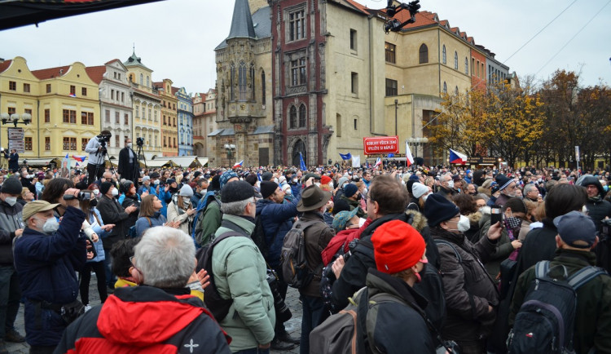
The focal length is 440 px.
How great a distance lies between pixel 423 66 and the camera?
5544cm

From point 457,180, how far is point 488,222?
6.67 metres

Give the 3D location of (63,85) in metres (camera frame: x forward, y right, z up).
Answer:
(54.12, -30.14, 11.40)

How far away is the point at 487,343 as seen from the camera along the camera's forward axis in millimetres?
4055

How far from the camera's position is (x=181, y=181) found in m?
14.6

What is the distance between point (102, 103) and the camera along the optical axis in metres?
58.8

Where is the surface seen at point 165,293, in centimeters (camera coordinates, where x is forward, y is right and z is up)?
(210, -67, -56)

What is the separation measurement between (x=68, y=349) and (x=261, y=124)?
161 ft

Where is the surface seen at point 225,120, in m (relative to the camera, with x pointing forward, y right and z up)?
(51.88, -9.56, 6.75)

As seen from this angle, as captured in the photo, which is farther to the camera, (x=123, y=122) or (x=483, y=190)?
(x=123, y=122)

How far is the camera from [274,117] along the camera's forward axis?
4934 centimetres

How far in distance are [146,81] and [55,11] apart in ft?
239

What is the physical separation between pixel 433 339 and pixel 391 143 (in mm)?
24144

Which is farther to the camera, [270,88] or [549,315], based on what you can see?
[270,88]

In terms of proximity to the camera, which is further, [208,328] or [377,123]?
[377,123]

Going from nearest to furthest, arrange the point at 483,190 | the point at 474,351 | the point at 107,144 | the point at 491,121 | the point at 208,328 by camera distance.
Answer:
the point at 208,328 → the point at 474,351 → the point at 483,190 → the point at 491,121 → the point at 107,144

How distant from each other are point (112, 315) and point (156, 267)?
14.3 inches

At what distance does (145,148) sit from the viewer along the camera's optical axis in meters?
70.2

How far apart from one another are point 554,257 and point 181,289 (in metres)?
2.70

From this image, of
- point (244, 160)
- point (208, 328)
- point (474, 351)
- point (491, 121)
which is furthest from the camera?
point (244, 160)

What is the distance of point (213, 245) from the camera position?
355 cm

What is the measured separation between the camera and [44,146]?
177ft

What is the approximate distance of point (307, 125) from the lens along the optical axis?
46.6 meters
